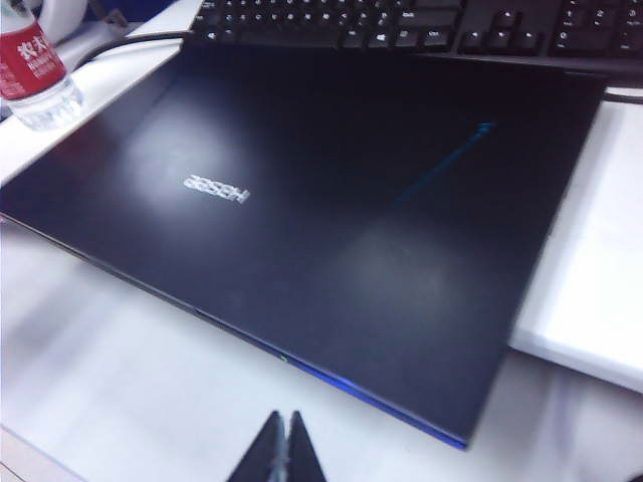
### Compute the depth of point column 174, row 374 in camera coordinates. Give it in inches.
11.0 in.

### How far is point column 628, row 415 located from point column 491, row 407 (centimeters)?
6.2 cm.

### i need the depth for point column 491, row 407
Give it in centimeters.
23.0 cm.

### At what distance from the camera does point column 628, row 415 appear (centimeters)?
21.6 cm.

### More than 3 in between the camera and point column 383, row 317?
Yes.

